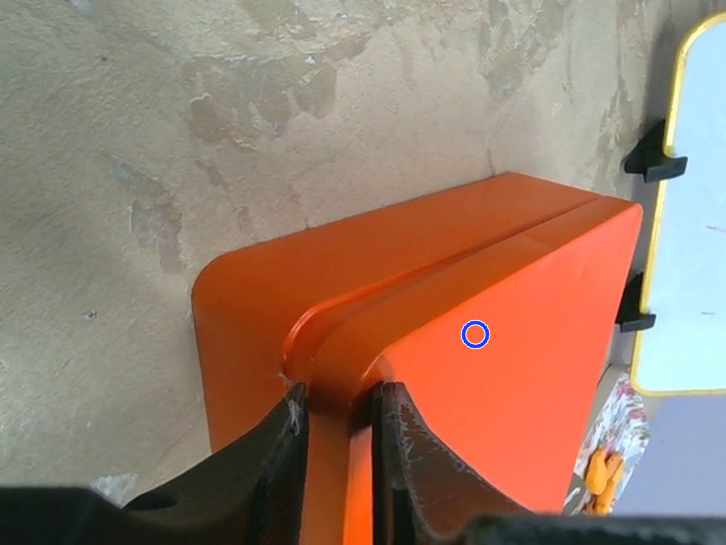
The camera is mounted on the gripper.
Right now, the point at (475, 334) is 1.8 inches from the gripper tips.
